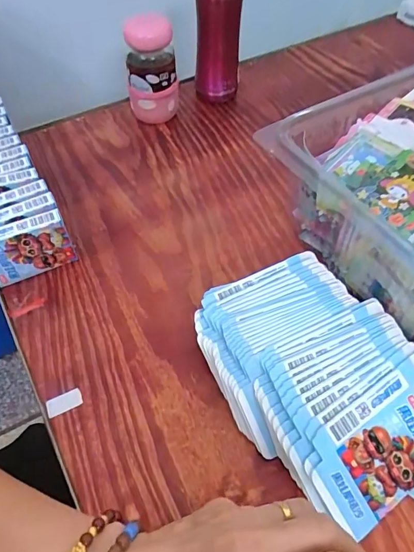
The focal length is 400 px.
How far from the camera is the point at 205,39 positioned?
1.947 ft

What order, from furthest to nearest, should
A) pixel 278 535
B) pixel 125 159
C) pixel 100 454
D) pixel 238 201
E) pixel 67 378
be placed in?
pixel 125 159 → pixel 238 201 → pixel 67 378 → pixel 100 454 → pixel 278 535

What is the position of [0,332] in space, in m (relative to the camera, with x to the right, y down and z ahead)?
(-0.524, 0.144, 0.995)

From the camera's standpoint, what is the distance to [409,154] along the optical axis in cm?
38.9

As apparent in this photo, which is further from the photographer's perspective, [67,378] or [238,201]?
[238,201]

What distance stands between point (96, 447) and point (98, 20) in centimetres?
54.7

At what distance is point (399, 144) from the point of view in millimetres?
411

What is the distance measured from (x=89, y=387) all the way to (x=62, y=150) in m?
0.424

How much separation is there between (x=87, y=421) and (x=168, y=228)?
253 millimetres

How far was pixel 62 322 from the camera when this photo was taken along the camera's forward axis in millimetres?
416

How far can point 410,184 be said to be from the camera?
0.371 m

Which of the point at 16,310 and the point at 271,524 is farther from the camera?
the point at 16,310

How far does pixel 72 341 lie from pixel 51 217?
0.132m

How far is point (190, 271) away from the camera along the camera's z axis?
1.511 feet

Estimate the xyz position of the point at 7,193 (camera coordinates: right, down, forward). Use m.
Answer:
(-0.223, -0.091, 0.441)

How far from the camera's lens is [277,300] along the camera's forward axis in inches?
15.34

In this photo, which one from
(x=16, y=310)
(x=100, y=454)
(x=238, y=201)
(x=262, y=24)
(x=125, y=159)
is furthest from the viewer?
(x=262, y=24)

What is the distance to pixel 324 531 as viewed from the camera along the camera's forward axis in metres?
0.213

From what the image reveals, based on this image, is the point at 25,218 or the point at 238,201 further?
the point at 238,201

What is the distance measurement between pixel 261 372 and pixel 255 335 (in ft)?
0.119

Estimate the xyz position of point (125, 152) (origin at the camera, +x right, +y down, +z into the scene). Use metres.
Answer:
(-0.124, -0.186, 0.609)

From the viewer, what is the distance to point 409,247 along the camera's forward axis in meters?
0.337

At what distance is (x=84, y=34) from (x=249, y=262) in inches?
17.97
